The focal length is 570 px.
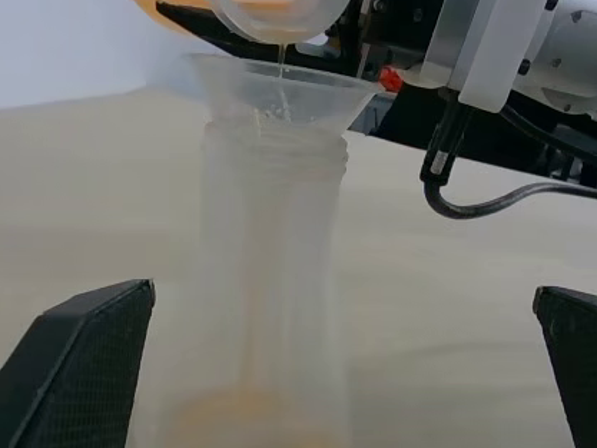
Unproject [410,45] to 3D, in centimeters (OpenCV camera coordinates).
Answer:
(3.9, -6.3, 20.4)

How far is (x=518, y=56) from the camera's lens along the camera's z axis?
0.196 meters

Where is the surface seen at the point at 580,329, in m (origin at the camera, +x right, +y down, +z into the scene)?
(0.044, 0.017, 0.087)

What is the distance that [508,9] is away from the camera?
19.0cm

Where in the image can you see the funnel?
[279, 90]

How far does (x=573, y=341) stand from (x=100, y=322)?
7.2 centimetres

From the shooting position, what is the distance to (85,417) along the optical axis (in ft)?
0.225

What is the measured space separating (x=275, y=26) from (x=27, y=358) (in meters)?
0.150

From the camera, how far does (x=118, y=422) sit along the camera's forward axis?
0.081 metres

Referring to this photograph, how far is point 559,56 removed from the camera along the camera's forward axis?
8.54 inches

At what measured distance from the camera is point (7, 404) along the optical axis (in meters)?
0.060

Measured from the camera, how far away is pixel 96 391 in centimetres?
7.2

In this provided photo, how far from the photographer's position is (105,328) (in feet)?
0.254
